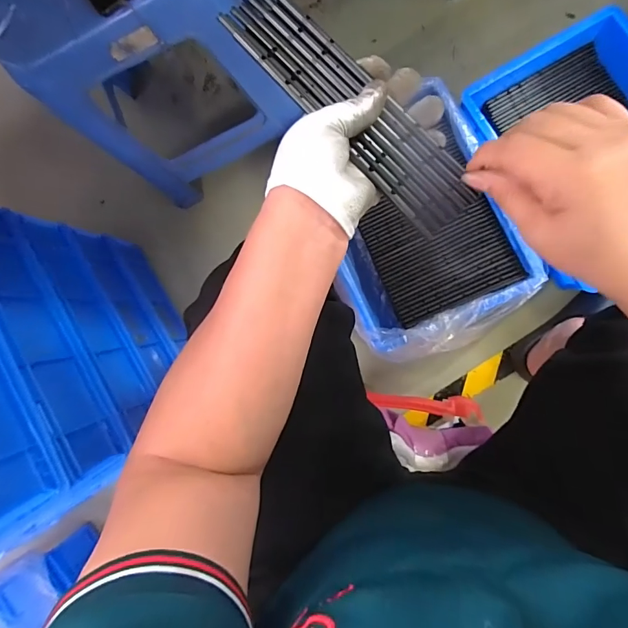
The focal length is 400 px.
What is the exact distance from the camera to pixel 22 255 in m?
0.555

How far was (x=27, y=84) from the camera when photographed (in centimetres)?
46.2

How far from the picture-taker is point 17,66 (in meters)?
0.443

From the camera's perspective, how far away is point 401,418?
1.869ft

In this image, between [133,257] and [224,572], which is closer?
[224,572]

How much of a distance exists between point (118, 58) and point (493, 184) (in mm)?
468

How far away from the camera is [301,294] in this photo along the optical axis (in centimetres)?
27.2

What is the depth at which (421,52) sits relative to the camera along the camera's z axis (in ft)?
2.478

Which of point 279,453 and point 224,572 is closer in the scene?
point 224,572

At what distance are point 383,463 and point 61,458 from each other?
0.349m

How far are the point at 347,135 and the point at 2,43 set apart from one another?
0.453 meters

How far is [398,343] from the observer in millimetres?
668

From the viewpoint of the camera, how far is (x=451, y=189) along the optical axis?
0.944 feet

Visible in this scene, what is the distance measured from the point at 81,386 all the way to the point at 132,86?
672mm

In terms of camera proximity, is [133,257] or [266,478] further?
[133,257]

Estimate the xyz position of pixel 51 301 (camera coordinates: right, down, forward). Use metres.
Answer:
(-0.352, -0.023, 0.560)

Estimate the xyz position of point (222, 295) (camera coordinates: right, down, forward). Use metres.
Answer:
(-0.063, -0.016, 0.286)

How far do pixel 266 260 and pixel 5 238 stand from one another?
47.7cm

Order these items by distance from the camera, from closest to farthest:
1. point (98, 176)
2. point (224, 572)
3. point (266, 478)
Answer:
point (224, 572)
point (266, 478)
point (98, 176)

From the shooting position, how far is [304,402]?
396 mm

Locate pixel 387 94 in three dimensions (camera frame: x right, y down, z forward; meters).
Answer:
(0.055, -0.162, 0.268)

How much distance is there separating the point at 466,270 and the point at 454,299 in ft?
0.181

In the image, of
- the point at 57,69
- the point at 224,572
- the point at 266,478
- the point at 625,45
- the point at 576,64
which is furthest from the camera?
the point at 576,64
